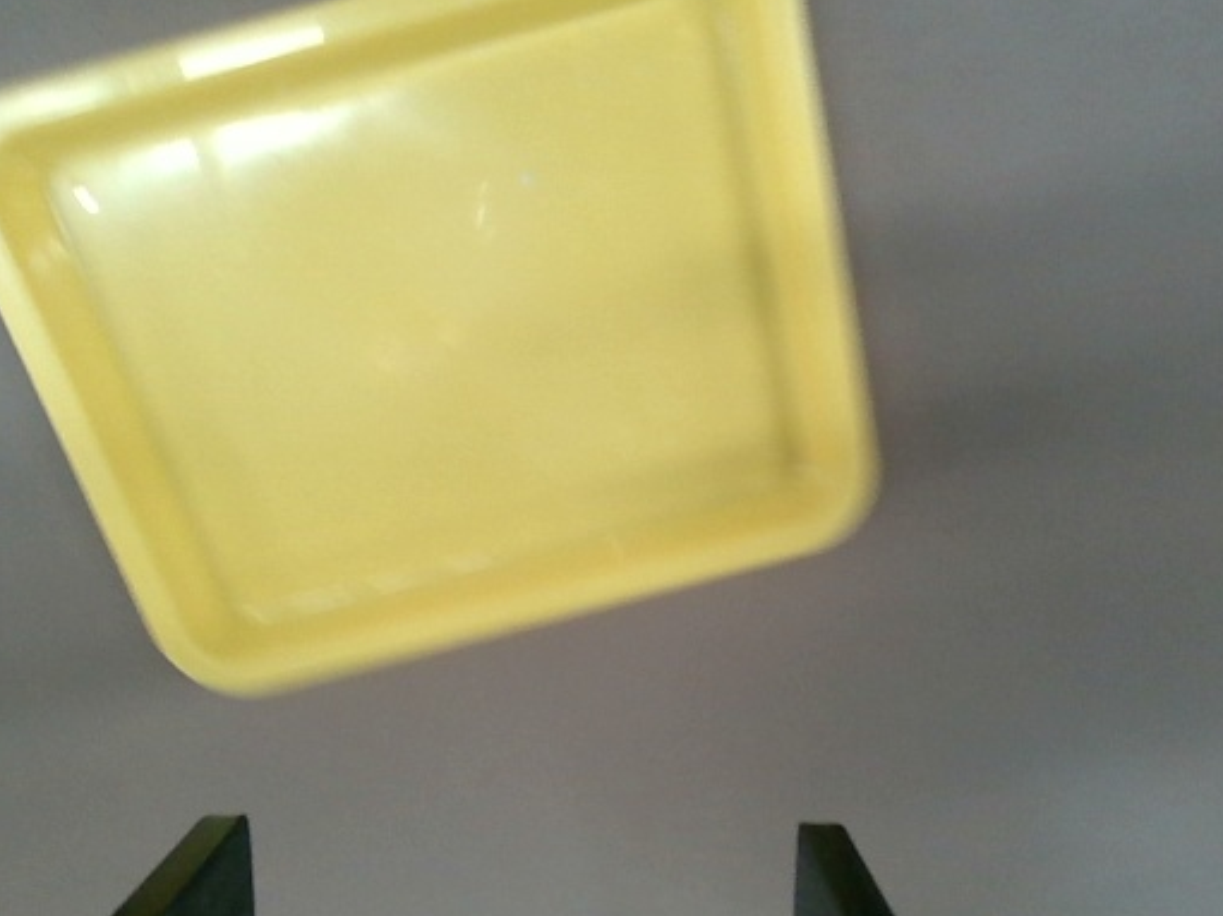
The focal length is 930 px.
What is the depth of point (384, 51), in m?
0.36
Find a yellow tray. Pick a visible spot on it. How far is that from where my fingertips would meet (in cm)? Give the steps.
Where the fingertips would meet: pixel (532, 840), depth ≈ 16.4 cm
Yellow tray: pixel (425, 305), depth ≈ 40.5 cm
Forward = object depth - fingertip depth = 40.5 - 16.4 = 24.1 cm
Right of the fingertips ≈ -6.2 cm
Down from the fingertips ≈ -14.6 cm
Straight-line distance = √(forward² + right² + down²) = √(24.1² + (-6.2)² + (-14.6)²) = 28.9 cm
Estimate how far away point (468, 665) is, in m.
0.47
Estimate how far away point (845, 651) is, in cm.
47.4
